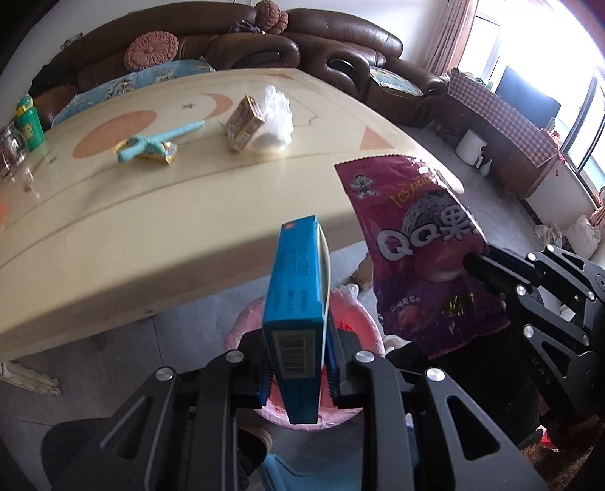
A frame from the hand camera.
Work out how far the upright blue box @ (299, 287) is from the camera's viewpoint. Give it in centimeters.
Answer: 6.8 cm
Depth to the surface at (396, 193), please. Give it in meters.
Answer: 0.138 m
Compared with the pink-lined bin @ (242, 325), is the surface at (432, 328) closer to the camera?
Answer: Yes
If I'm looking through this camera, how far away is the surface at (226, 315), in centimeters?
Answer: 62.9 cm
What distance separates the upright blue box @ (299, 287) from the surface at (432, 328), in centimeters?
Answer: 12.4 cm
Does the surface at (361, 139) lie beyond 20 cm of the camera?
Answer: Yes
